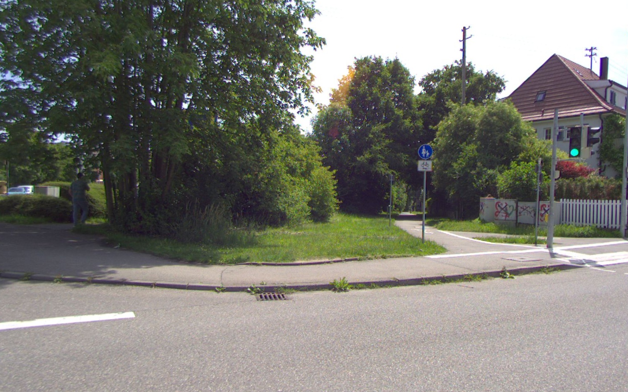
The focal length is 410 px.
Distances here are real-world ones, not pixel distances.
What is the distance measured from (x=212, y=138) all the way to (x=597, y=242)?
13.3 metres

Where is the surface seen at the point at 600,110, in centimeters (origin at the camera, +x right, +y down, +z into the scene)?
(1962, -564, 2807)

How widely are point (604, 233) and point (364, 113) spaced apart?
2516cm

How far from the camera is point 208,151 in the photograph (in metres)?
12.4

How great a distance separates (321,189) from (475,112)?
1327cm

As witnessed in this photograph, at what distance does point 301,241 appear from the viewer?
12080mm

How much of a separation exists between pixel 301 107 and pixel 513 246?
7.86 m

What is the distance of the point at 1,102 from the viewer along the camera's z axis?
1055cm

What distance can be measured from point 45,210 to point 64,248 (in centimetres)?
671

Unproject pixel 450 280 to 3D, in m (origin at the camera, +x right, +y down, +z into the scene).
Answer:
(2.53, 1.51, 7.61)

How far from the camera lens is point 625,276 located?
8455mm

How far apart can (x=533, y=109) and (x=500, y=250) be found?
25716mm

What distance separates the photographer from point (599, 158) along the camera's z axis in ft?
92.5

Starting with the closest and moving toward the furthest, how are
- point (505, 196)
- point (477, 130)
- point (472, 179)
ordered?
point (505, 196) → point (472, 179) → point (477, 130)

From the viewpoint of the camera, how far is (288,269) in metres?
7.92

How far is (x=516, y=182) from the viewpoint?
64.0ft

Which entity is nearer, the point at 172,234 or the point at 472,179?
the point at 172,234

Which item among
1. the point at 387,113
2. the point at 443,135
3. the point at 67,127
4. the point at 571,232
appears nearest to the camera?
the point at 67,127

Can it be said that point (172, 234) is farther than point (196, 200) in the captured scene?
No

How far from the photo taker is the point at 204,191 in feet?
40.8

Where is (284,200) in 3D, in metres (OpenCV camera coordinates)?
(-1.38, 0.19, 19.16)

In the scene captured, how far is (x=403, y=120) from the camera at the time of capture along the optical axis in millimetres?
38268

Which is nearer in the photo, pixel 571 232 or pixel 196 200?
pixel 196 200
